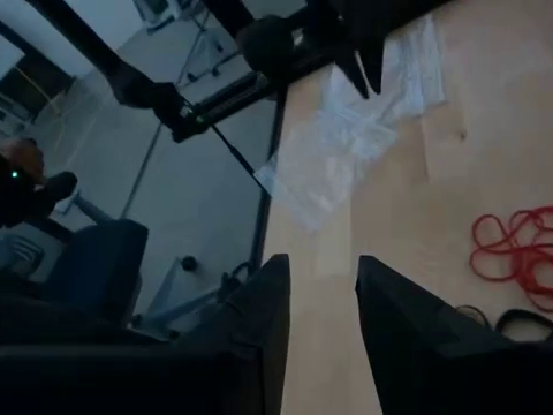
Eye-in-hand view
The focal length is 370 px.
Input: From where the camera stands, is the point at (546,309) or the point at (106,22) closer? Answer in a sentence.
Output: Of the two, the point at (546,309) and the point at (106,22), the one nearest the camera is the point at (546,309).
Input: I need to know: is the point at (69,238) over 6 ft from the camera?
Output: nope
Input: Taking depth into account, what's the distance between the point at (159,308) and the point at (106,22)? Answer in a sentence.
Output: A string stretched from the point at (159,308) to the point at (106,22) would measure 13.5 ft.
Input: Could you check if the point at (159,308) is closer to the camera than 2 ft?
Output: nope
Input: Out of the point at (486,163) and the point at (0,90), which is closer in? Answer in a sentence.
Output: When the point at (486,163) and the point at (0,90) are compared by distance to the camera, the closer is the point at (486,163).
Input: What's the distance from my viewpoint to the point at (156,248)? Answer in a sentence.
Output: Along the camera's viewing axis, the point at (156,248) is 6.4 ft out.
